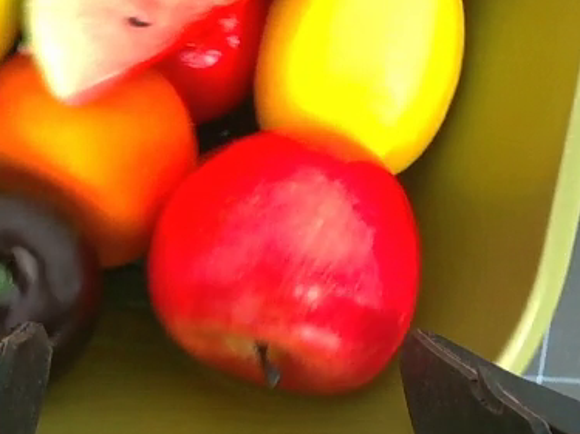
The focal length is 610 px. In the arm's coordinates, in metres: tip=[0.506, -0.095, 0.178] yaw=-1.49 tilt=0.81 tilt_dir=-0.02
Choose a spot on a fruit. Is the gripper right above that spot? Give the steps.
Fruit: pixel (283, 260)
Going straight down, the gripper lands at: (221, 331)
Error right in the picture ≈ 0.015 m
Error up in the picture ≈ 0.019 m
Picture right, in the arm's axes = (cos(yaw), sin(yaw)) = (cos(-1.49), sin(-1.49)) = (0.081, -0.997)
Picture up, in the arm's axes = (-sin(yaw), cos(yaw)) = (0.997, 0.081)
Move = error right × picture right + error up × picture up = 0.015 × (0.081, -0.997) + 0.019 × (0.997, 0.081) = (0.020, -0.013) m
Goal = tip + move = (0.506, -0.095) + (0.020, -0.013) = (0.526, -0.108) m
Length of the move = √(0.020² + (-0.013)²) = 0.024 m
Lined up (within 0.02 m)? 0.024 ≥ 0.02, so no
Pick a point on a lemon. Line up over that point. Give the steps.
Lemon: pixel (362, 44)
Going straight down, the gripper lands at: (221, 331)
Error right in the picture ≈ 0.042 m
Error up in the picture ≈ 0.079 m
Picture right, in the arm's axes = (cos(yaw), sin(yaw)) = (cos(-1.49), sin(-1.49)) = (0.081, -0.997)
Picture up, in the arm's axes = (-sin(yaw), cos(yaw)) = (0.997, 0.081)
Move = error right × picture right + error up × picture up = 0.042 × (0.081, -0.997) + 0.079 × (0.997, 0.081) = (0.082, -0.035) m
Goal = tip + move = (0.506, -0.095) + (0.082, -0.035) = (0.588, -0.130) m
Length of the move = √(0.082² + (-0.035)²) = 0.089 m
Lined up before the move (within 0.02 m)? 0.089 ≥ 0.02, so no
